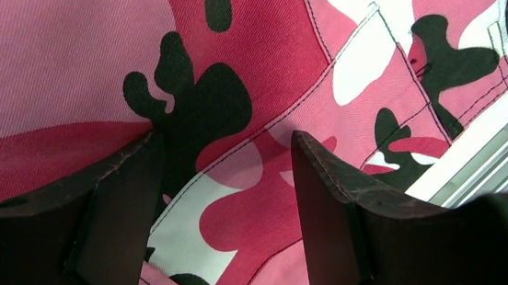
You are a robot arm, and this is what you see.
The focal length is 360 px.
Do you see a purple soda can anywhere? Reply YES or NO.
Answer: NO.
